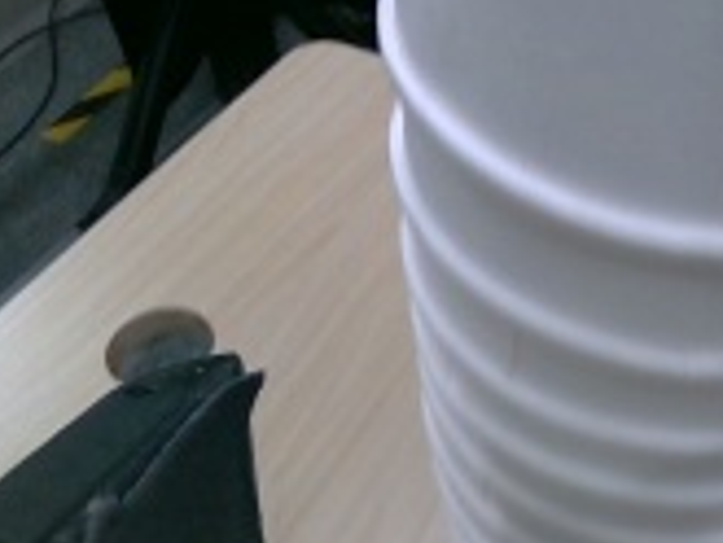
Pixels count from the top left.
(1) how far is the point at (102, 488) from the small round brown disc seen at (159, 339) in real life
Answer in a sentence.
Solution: It comes to 415 mm.
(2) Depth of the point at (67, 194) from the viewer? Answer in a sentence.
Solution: It's 1586 mm away.
